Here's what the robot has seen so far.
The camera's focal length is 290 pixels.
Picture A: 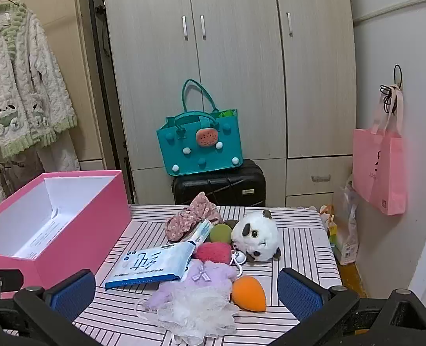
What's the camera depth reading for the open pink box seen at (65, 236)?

13.6 in

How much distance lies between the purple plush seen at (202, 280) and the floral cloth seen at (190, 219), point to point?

5.3 in

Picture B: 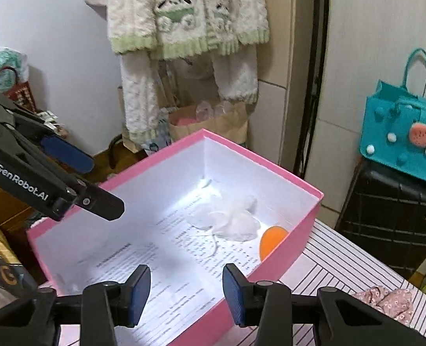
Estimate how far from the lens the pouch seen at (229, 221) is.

15.3 in

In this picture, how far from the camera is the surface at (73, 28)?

44.0 in

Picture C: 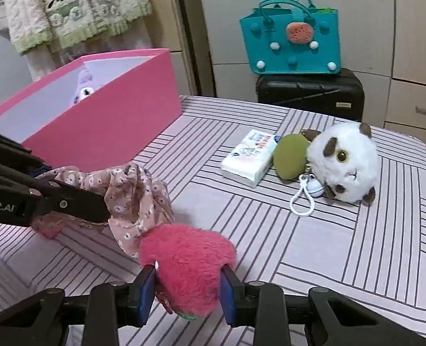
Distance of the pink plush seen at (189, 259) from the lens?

5.2 in

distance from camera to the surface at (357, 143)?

9.2 in

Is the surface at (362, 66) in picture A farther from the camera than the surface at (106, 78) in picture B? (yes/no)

no

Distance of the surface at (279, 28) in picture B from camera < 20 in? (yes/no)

no

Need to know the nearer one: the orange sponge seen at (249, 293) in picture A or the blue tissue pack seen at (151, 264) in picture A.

the orange sponge

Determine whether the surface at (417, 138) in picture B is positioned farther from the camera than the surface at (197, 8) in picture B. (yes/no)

no

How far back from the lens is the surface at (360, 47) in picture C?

34.7 in

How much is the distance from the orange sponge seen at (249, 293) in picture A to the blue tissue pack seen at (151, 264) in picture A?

5.7 in

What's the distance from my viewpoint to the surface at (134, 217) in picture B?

15.7 in

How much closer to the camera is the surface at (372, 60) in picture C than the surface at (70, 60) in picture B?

11.3 in

